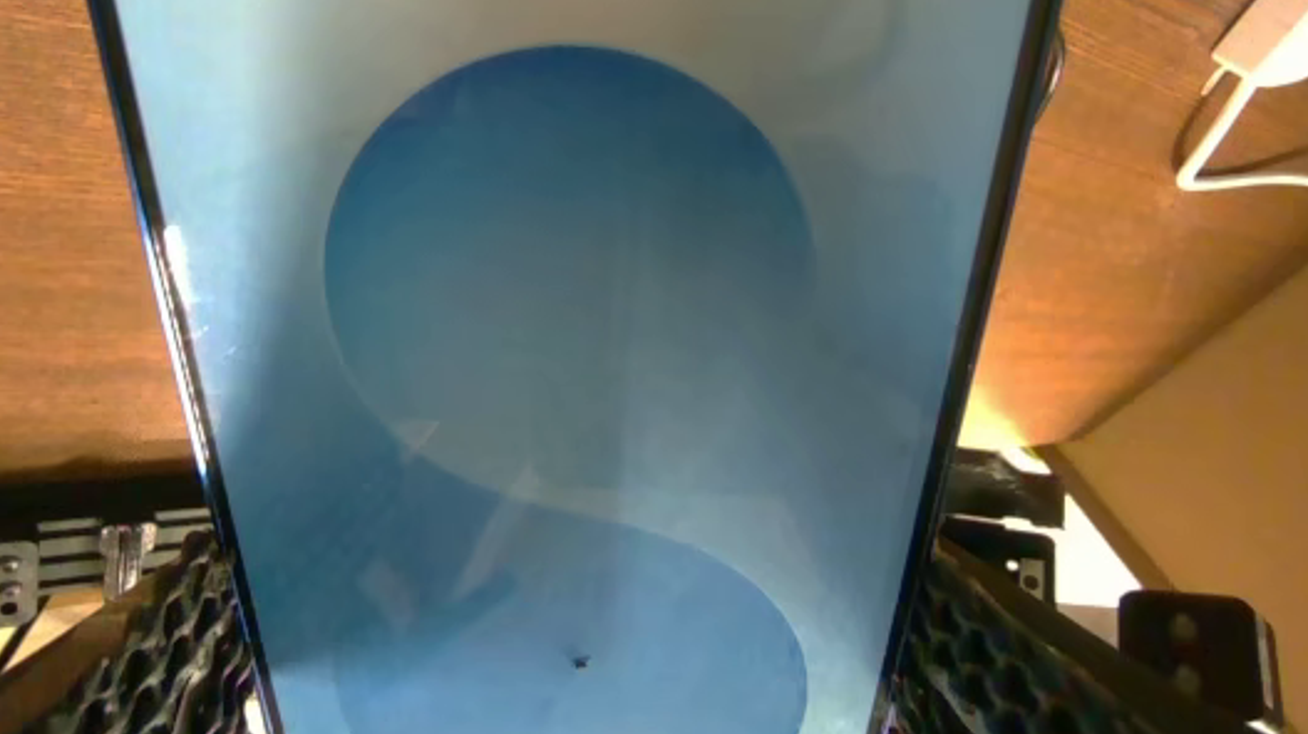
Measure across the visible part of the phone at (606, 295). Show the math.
Physical size: about 7.8 cm
Endpoints: (157, 295), (989, 295)
Size in the image = 989 - 157 = 832 px
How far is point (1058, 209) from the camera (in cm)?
47.5
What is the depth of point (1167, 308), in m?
0.673
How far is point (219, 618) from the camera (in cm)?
8.5
